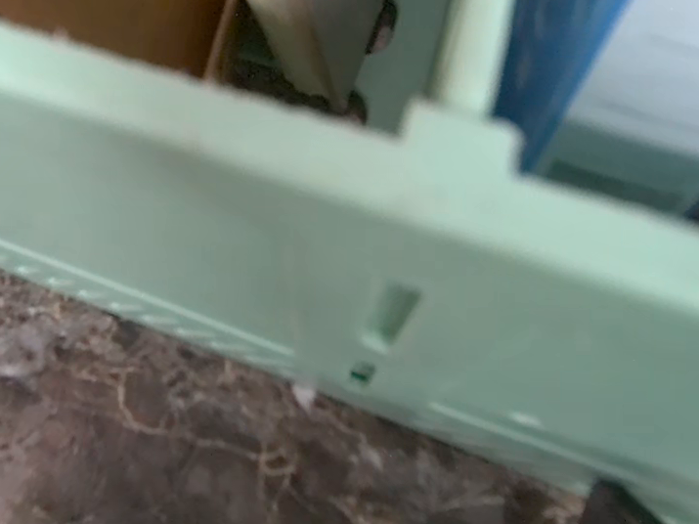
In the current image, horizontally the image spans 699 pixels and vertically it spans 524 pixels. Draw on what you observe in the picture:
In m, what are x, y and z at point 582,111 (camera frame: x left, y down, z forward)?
(-0.022, -0.014, 0.066)

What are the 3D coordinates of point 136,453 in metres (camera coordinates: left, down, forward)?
(0.038, 0.030, 0.116)

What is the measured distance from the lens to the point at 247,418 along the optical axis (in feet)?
0.390

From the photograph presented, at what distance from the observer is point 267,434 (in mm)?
118

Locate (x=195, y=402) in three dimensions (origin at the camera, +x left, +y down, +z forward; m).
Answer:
(0.028, 0.022, 0.119)

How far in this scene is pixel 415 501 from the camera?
0.117 metres

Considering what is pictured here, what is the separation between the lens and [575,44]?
0.060 metres

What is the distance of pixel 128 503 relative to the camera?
11.4 centimetres

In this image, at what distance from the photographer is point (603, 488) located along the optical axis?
0.336ft

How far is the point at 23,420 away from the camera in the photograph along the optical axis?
11.6 centimetres

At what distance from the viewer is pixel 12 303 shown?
0.121 metres

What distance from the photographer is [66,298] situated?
4.80 inches
